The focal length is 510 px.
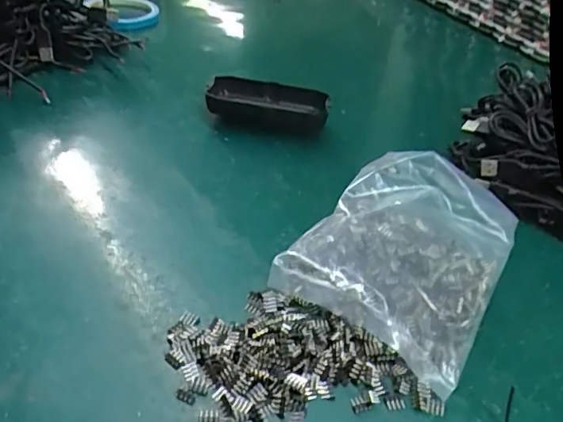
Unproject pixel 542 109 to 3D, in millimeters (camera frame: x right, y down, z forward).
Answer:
(217, -84, 421)

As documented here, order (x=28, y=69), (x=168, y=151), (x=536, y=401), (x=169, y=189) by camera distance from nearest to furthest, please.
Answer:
(x=536, y=401) < (x=169, y=189) < (x=168, y=151) < (x=28, y=69)

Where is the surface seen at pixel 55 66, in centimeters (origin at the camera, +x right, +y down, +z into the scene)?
(-22.1, -14.2, 49.6)

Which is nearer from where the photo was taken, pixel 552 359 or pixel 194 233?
pixel 552 359

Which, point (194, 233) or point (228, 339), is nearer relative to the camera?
point (228, 339)

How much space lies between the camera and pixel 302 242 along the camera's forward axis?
33.2 cm

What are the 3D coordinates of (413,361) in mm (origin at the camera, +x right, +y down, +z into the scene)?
(74, 84, 282)

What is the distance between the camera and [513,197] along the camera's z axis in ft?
1.304

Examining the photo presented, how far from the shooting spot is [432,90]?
0.910 metres

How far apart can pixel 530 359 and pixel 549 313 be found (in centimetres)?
4.7

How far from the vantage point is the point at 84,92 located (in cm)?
48.2

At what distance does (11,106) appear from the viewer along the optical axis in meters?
0.451

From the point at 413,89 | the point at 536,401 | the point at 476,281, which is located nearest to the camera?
the point at 536,401

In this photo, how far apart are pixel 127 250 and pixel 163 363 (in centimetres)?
9.1

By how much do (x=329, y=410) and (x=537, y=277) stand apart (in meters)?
0.190

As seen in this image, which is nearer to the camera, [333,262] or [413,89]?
[333,262]

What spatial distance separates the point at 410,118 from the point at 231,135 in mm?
604

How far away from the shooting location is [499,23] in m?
0.741

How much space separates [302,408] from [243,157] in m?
0.235

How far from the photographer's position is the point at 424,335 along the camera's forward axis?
292mm

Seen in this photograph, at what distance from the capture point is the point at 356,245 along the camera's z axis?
332 mm

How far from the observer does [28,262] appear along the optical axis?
0.313 metres

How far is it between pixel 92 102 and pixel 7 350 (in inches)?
10.33
